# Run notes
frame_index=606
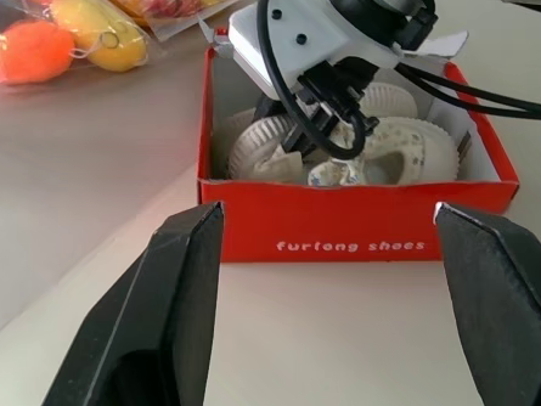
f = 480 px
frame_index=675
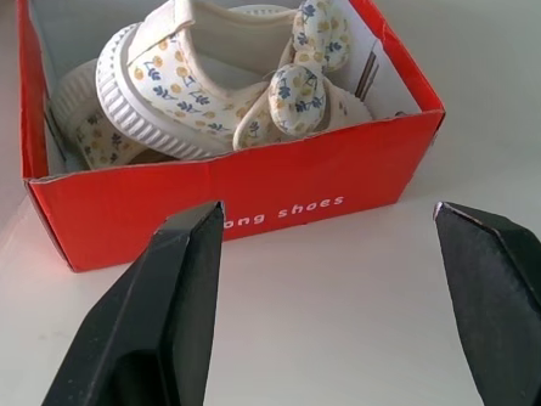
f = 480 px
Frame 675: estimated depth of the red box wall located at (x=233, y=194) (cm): 23.3
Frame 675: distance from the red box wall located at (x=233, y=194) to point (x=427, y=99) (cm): 11.4
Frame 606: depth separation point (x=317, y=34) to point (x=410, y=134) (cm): 6.6
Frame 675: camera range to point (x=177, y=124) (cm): 23.4
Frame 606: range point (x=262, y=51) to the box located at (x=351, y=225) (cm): 11.6
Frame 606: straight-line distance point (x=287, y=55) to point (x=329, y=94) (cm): 3.2
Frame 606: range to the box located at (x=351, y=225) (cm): 29.0
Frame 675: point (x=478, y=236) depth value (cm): 8.1
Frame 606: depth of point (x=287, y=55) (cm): 24.6
